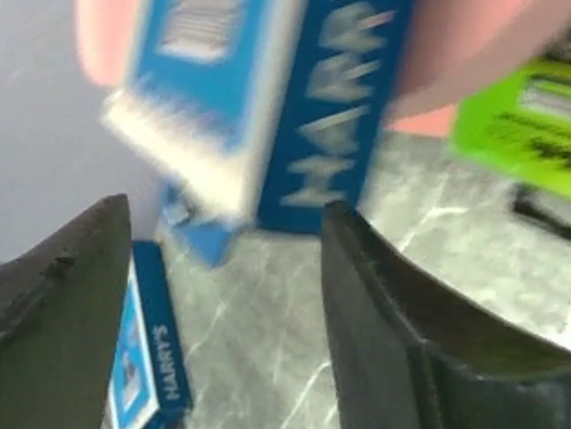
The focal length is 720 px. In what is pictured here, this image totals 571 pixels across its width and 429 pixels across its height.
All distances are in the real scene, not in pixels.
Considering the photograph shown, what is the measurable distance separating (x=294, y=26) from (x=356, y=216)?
0.05 meters

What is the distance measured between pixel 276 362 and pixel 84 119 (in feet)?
1.15

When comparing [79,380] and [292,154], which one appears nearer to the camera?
[79,380]

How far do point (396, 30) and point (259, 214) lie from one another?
0.05 m

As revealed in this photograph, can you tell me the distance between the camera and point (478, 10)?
15.5 cm

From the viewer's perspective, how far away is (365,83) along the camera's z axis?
0.552 ft

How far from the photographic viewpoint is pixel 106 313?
0.13m

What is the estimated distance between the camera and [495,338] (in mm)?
81

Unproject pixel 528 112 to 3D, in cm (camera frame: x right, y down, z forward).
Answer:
(9.5, -4.0, 28.2)

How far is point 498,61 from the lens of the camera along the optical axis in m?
0.16

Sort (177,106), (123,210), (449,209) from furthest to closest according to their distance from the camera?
(449,209), (177,106), (123,210)

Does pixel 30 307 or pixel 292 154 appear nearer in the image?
pixel 30 307

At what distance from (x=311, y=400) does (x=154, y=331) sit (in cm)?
24.1

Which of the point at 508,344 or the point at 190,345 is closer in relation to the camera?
the point at 508,344

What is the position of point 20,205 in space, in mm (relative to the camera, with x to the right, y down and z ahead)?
(-285, -10, 760)

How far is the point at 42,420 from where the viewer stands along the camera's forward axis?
0.09 m

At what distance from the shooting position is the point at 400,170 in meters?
0.47

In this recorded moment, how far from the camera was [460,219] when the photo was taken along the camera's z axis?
42.1cm

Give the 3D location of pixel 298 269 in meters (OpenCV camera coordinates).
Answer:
(0.009, 0.041, 0.560)

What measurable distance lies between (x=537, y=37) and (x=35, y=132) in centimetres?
66.6

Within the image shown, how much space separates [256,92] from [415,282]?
8.1cm

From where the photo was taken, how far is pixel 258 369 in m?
0.60

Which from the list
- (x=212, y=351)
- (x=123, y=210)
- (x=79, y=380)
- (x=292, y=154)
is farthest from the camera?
(x=212, y=351)
